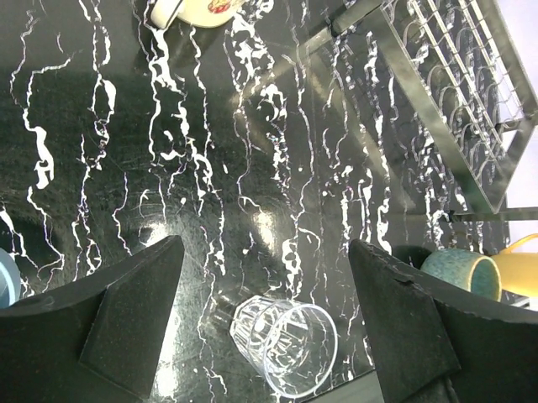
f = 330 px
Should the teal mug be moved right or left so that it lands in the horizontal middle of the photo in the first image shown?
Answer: left
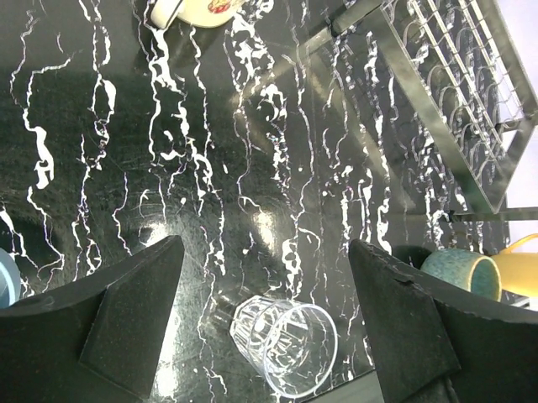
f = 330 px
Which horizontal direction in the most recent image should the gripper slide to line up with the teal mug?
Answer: right
